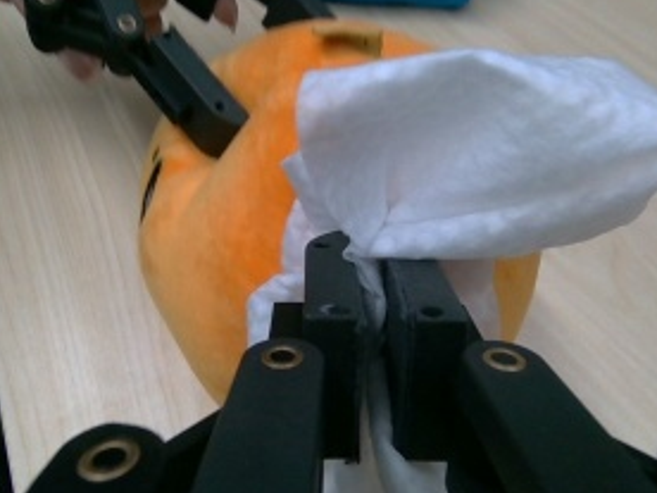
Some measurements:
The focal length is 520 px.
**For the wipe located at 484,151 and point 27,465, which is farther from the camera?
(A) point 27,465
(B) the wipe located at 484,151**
(A)

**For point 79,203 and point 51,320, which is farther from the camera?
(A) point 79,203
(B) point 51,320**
(A)

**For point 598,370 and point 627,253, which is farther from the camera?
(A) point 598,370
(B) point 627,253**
(B)

